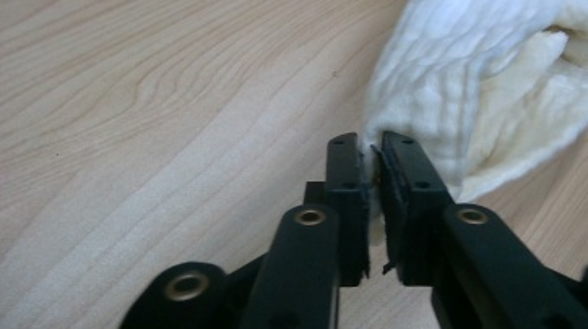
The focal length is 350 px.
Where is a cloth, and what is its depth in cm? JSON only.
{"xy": [486, 88], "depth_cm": 17.6}
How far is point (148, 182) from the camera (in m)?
0.142
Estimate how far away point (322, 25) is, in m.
0.200
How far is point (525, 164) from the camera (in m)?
0.163
